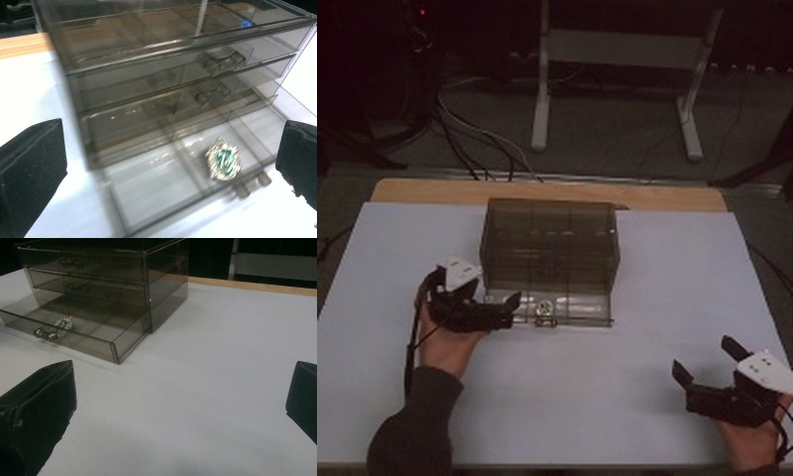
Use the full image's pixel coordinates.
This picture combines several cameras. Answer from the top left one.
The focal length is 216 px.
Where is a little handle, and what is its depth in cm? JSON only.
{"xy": [251, 185], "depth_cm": 17.7}
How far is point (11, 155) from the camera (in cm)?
6.2
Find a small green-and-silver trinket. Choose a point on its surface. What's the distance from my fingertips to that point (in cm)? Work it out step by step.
Where the fingertips would meet: at (169, 133), depth: about 11.4 cm
Small green-and-silver trinket: at (222, 159), depth: about 20.3 cm
Forward = object depth - fingertip depth = 20.3 - 11.4 = 8.9 cm
Right of the fingertips: about 5.8 cm
Down from the fingertips: about 3.1 cm
Total distance = sqrt(forward^2 + right^2 + down^2) = sqrt(8.9^2 + 5.8^2 + 3.1^2) = 11.1 cm
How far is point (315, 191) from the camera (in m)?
0.070
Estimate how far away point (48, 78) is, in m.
0.264
